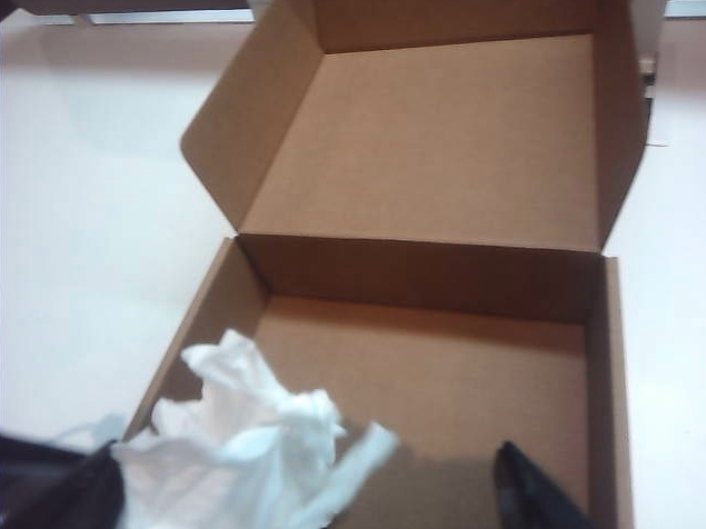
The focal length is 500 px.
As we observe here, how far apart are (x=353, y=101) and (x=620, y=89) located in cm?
16.8

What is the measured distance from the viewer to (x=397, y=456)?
25.1cm

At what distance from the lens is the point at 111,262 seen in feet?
1.28

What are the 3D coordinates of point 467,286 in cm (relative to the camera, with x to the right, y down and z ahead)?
(6.1, 1.2, 26.9)

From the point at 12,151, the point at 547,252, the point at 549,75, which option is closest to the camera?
the point at 547,252

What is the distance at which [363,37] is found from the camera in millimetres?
370

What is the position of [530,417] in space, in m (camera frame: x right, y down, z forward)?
(0.087, 0.074, 0.246)

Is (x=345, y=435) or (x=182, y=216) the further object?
(x=182, y=216)

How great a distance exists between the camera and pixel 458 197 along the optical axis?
0.27 meters

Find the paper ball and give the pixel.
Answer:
(248,448)

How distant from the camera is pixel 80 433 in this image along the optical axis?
1.006ft

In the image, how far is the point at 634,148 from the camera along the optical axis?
0.20 meters

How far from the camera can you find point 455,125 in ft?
0.98

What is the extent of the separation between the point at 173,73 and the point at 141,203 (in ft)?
0.65

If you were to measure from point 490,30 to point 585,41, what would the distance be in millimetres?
62

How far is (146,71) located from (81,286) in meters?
0.29

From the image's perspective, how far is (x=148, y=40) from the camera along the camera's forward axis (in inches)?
24.10

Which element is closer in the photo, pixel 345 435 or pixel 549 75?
pixel 345 435
